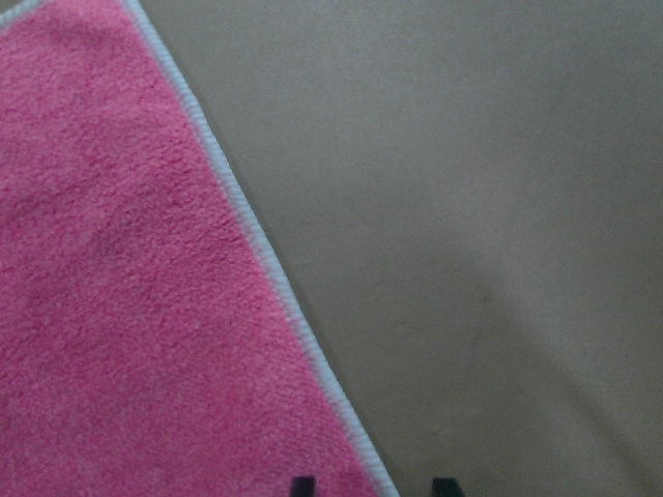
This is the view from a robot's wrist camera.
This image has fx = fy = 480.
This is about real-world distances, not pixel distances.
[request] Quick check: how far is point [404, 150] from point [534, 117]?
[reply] Around 4.8 cm
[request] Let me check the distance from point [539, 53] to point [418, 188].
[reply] Around 6.7 cm
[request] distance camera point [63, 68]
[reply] Around 18.3 cm
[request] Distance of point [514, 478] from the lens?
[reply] Around 15.9 cm
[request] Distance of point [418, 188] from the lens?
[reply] Around 17.1 cm
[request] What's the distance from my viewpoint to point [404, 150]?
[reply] Around 17.3 cm
